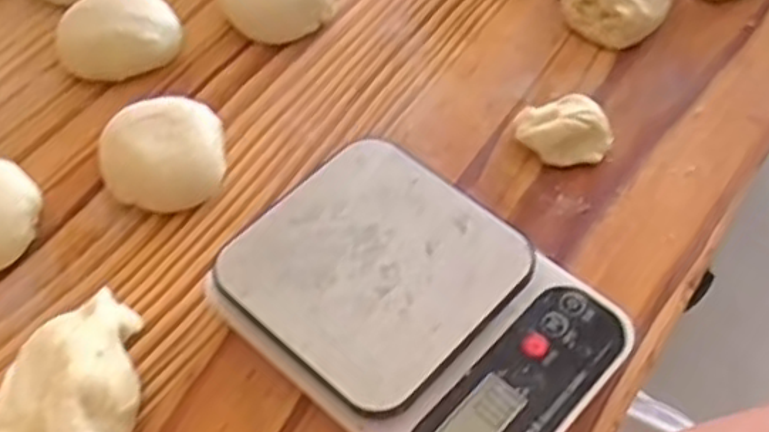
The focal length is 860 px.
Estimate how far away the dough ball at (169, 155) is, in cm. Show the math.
Opposite edges: (97, 155), (226, 155)
Physical size ≈ 6.8 cm
Size in the image = 226 - 97 = 129 px
Depth = focal length * physical size / size in the image = 860 * 6.8 / 129 = 45.3 cm
